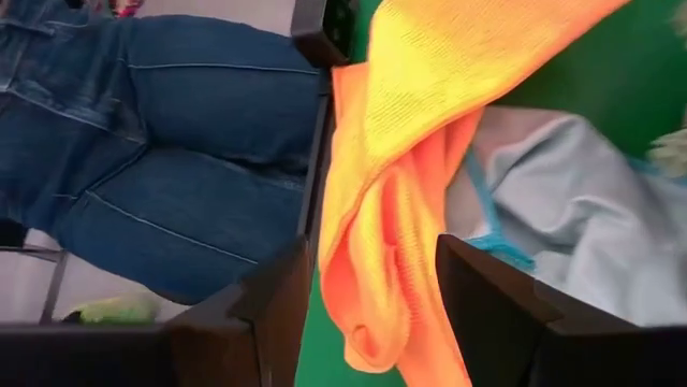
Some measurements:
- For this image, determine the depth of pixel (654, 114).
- About 19.7 centimeters
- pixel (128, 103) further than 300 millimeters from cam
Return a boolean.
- True
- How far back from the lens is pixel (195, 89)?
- About 47.5 centimeters
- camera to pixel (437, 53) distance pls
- About 17.6 centimeters
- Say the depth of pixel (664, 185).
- About 17.7 centimeters
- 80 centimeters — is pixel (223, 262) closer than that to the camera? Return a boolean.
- True
